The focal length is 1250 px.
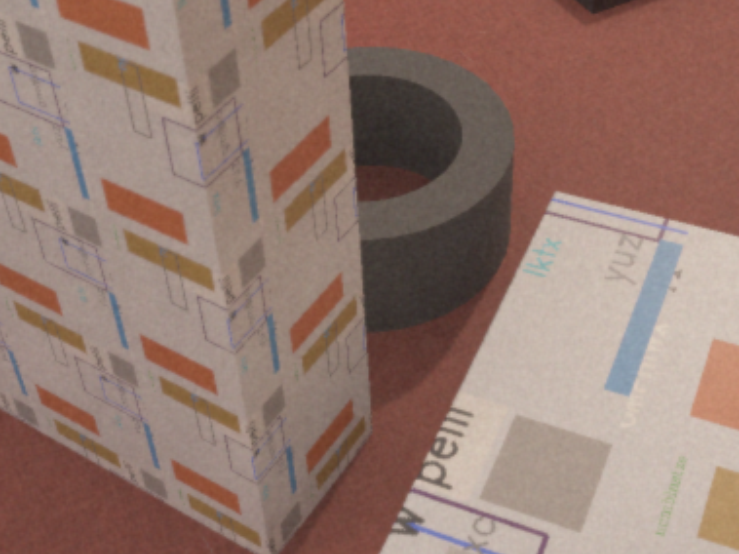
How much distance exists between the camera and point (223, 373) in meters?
0.337

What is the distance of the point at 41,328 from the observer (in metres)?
0.384

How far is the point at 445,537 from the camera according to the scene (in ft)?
1.100

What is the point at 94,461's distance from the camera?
0.428 m

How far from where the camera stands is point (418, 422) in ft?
1.427

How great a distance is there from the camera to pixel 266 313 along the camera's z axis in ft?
1.091

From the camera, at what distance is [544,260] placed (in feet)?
1.330

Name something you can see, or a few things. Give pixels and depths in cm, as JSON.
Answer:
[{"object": "box", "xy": [589, 517], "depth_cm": 33.7}]

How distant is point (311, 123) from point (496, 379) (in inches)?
4.08

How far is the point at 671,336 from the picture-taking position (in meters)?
0.381

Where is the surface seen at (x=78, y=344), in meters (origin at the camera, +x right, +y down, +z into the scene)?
(-0.087, 0.020, 0.376)

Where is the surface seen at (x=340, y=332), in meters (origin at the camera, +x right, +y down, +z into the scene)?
(-0.009, 0.017, 0.378)
